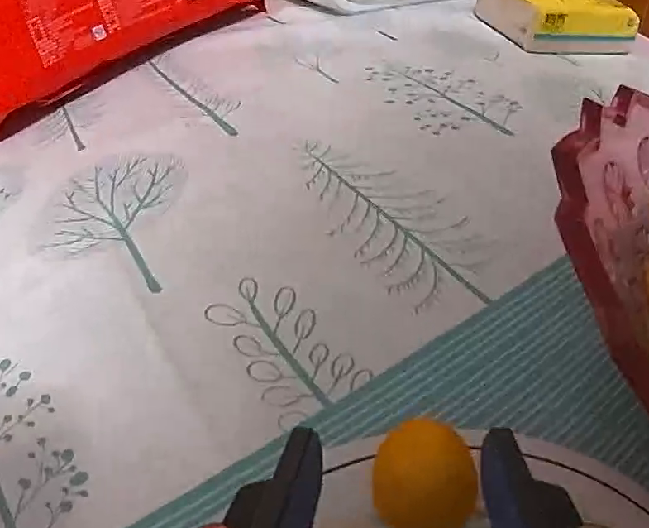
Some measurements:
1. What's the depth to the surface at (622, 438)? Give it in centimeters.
Approximately 15.3 cm.
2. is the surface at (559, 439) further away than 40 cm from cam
Nope.
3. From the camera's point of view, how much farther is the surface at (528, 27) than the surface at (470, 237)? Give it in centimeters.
Approximately 15.4 cm.
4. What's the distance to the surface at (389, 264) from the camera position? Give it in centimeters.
Approximately 21.8 cm.
